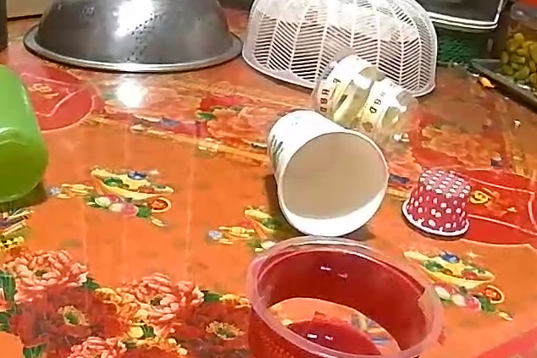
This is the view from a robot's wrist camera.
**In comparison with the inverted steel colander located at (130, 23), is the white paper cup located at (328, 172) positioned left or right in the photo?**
right

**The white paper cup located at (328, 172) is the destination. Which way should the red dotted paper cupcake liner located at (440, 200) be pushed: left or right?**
left

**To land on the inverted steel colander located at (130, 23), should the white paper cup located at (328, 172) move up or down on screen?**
up

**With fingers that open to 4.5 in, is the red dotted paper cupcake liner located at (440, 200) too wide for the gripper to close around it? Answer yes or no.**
no

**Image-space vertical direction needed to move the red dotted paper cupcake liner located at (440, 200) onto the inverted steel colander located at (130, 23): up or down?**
up

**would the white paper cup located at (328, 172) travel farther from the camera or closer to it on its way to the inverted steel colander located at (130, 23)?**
farther

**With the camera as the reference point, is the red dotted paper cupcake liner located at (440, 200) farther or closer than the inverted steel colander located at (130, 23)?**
closer

